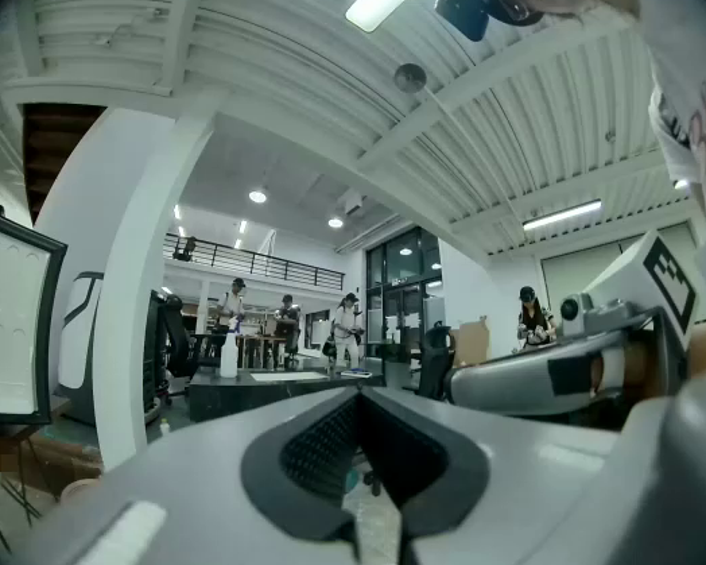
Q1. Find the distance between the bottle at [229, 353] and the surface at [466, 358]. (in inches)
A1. ~176.5 in

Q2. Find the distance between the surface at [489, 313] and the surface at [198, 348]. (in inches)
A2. ~192.1 in

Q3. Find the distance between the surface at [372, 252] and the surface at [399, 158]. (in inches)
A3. ~236.4 in

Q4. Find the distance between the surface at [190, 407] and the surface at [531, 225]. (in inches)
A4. ~147.2 in

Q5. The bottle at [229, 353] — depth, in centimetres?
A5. The depth is 81.7 cm.

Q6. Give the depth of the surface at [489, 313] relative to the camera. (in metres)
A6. Depth: 3.814 m.

